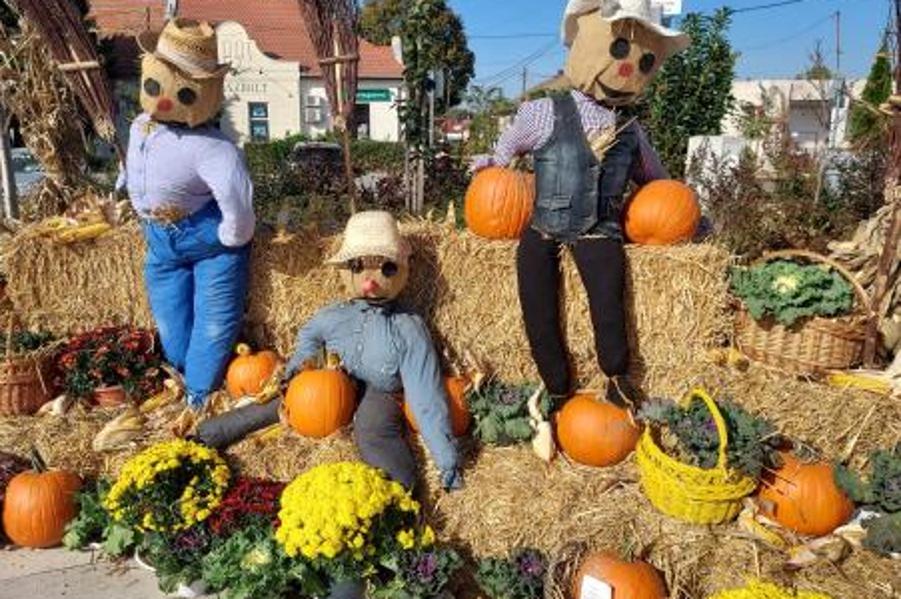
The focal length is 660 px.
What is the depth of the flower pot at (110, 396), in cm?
397.3
